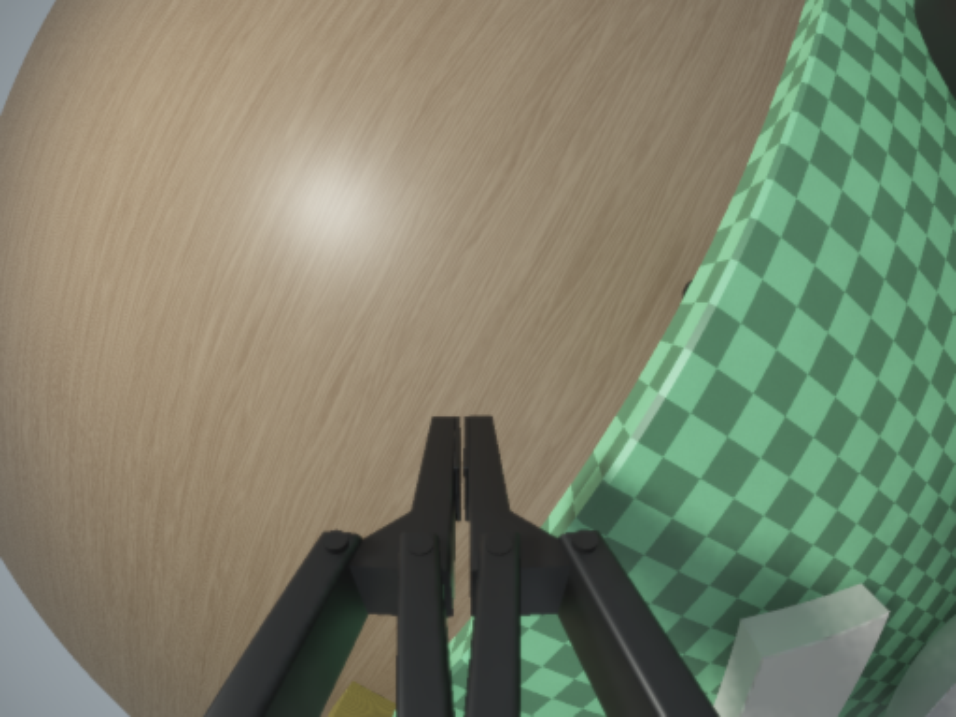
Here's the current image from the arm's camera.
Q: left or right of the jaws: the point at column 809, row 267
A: For the point at column 809, row 267, it's right.
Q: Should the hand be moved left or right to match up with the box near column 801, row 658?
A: Right, as far as I can tell.
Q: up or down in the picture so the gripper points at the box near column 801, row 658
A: Go down.
